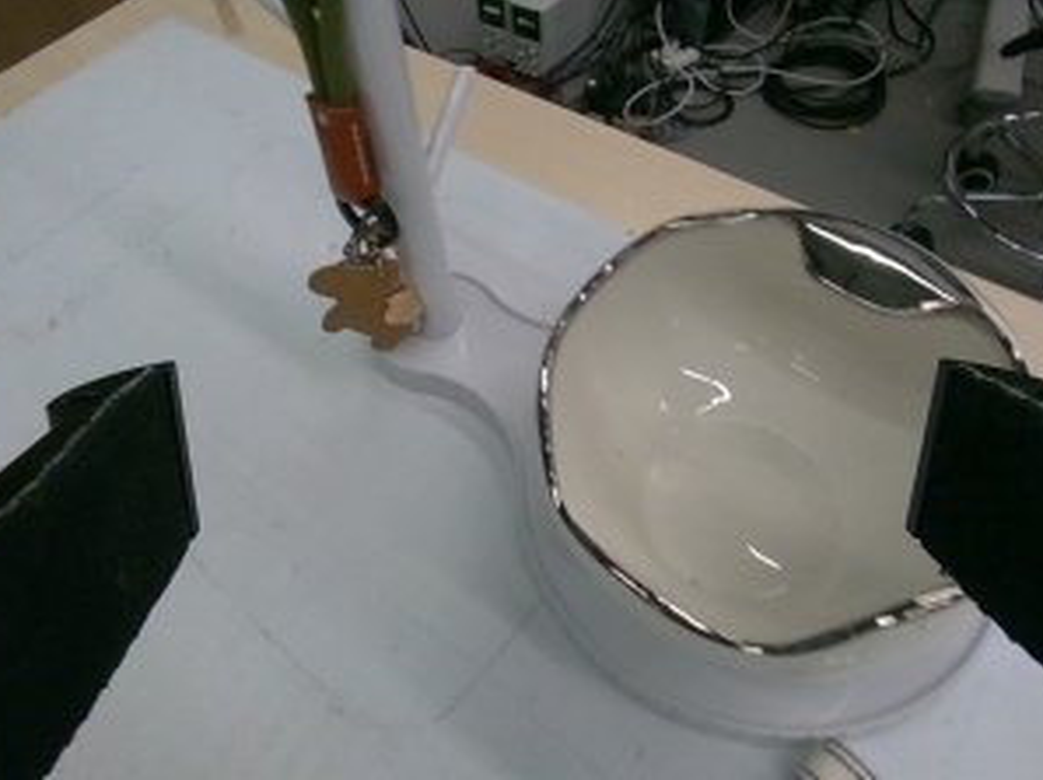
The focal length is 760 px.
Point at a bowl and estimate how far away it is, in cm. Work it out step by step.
Position in the image: (754, 596)
Edge pixels: (732, 730), (802, 210)
Apparent size = sqrt((802 - 732)**2 + (730 - 210)**2) = 525 px
Real size ~ 15.7 cm
Distance = focal length * real size / apparent size = 760 * 15.7 / 525 = 22.7 cm
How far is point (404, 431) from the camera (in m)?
0.32
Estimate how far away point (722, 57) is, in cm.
146.1
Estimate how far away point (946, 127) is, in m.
1.31
